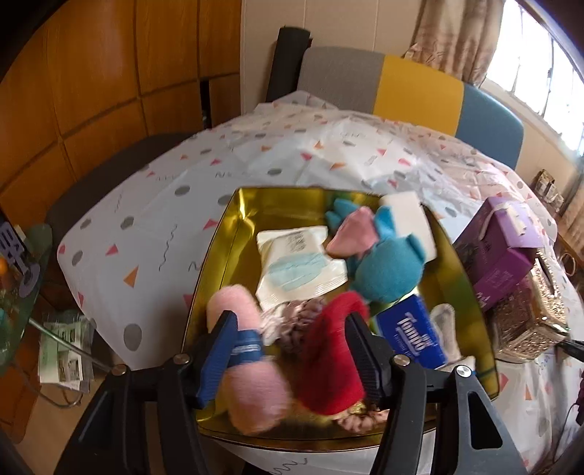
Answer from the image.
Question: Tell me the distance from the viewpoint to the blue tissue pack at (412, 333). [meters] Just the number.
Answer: 0.166

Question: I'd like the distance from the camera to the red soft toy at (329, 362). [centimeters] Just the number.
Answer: 13.2

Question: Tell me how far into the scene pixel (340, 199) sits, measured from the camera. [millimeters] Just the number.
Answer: 292

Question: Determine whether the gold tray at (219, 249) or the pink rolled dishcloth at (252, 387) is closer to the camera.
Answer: pink rolled dishcloth

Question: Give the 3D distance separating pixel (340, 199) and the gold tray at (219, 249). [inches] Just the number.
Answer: 6.7

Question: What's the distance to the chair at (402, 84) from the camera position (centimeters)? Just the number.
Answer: 65.7

